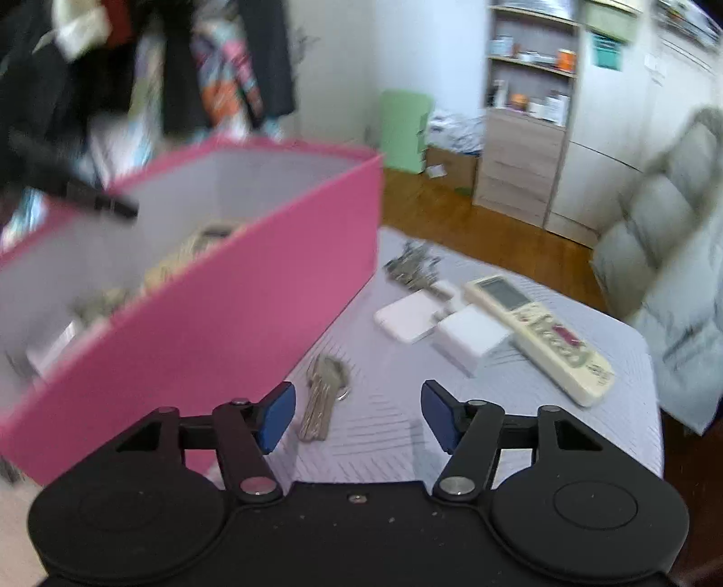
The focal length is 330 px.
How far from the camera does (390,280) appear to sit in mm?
298

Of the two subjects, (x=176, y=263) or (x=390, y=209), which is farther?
(x=390, y=209)

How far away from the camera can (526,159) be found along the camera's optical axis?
153.0cm

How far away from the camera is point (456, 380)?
8.41 inches

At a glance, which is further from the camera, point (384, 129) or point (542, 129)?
point (384, 129)

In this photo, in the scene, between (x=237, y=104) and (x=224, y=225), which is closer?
(x=224, y=225)

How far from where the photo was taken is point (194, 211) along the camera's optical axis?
1.058 ft

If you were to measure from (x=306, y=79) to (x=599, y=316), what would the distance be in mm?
1841

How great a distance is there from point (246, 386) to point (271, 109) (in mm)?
919

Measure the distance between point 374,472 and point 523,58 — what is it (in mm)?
2003

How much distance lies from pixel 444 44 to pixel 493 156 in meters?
0.828

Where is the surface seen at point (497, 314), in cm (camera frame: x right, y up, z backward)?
(10.8, 0.0, -24.4)

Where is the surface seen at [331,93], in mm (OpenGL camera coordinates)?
(-150, 1324, -1711)

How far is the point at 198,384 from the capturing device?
0.442 feet

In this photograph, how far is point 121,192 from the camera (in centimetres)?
23.3

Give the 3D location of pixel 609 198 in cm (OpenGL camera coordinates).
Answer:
(134.3, 61.1, -133.6)

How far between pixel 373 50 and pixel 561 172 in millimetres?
1484

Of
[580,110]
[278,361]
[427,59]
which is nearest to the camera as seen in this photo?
[278,361]

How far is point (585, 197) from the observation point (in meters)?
1.430

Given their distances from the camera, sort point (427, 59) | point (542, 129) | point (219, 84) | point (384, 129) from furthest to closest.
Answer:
1. point (384, 129)
2. point (427, 59)
3. point (542, 129)
4. point (219, 84)

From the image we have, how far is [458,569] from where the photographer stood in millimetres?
37

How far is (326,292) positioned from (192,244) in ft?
0.594

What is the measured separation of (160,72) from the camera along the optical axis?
0.660 m
